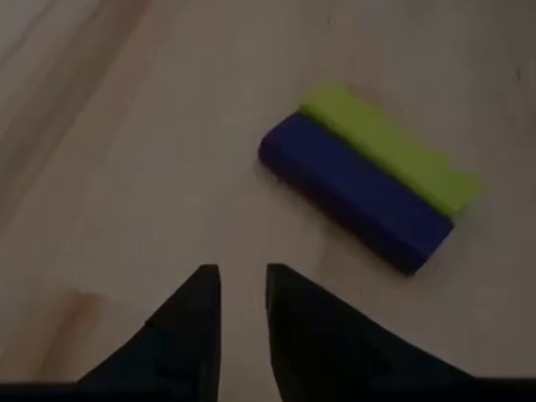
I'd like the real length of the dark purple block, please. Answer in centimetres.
7.4
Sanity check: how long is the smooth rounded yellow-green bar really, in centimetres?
7.6
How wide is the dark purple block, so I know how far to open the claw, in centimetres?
2.6
